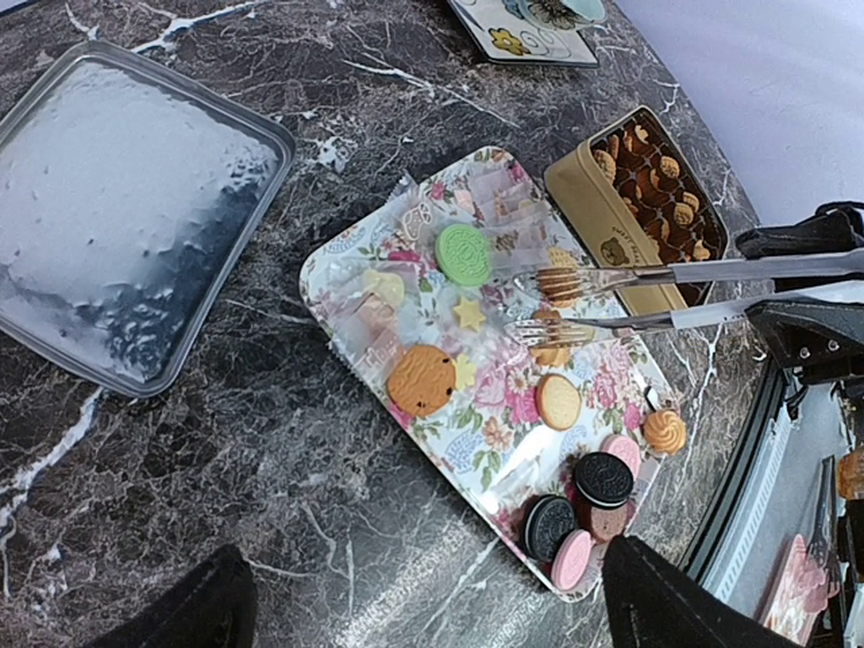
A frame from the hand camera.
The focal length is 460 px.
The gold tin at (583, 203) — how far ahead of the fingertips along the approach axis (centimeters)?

31.2

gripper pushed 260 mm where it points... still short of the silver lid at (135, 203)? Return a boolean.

false

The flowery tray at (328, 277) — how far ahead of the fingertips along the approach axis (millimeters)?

186

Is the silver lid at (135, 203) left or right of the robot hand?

left

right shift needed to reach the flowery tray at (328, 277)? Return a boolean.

false

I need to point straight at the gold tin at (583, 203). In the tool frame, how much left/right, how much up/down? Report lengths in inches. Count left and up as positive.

[-5.2, 1.3]

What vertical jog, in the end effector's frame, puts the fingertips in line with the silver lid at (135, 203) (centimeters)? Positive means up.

6.0

